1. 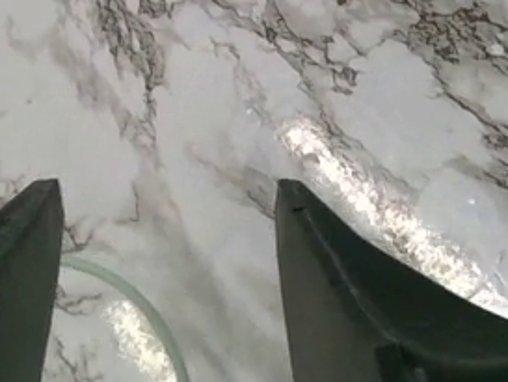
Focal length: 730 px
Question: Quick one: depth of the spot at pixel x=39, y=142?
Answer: approx. 13.6 inches

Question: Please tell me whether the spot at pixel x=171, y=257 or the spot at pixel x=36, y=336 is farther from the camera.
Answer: the spot at pixel x=171, y=257

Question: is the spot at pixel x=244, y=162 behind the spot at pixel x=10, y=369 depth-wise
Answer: yes

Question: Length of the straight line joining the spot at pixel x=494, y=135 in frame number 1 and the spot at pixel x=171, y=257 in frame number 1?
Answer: approx. 5.2 inches

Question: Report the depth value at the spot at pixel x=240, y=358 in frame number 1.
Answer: approx. 11.0 inches

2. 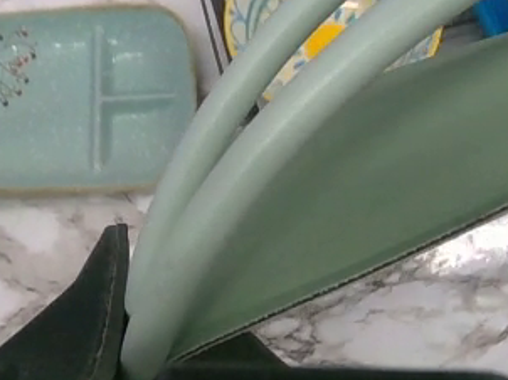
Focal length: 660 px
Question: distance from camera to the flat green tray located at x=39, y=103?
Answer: approx. 18.3 inches

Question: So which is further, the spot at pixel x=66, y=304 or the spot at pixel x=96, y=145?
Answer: the spot at pixel x=96, y=145

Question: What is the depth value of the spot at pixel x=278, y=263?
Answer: approx. 3.3 inches

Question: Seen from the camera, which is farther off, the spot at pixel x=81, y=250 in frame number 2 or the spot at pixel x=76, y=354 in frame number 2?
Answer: the spot at pixel x=81, y=250 in frame number 2

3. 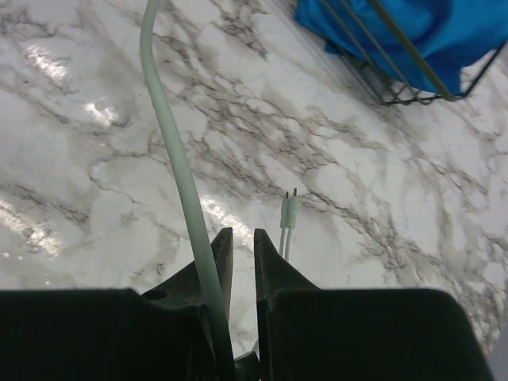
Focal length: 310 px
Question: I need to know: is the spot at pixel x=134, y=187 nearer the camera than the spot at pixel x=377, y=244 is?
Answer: yes

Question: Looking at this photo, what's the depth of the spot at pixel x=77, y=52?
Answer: approx. 11.8 inches

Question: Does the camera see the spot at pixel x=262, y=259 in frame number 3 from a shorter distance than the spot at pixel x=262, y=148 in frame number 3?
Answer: yes

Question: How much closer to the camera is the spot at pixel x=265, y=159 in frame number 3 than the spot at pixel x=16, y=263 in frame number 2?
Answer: 3.4 inches

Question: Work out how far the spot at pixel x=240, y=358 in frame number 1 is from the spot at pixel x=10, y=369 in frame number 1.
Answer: approx. 7.1 inches

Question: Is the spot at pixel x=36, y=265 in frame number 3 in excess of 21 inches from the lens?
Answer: no

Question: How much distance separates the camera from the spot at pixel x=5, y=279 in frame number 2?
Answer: approx. 17.7 inches

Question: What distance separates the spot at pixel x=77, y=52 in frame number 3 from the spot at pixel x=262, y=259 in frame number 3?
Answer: approx. 12.1 inches

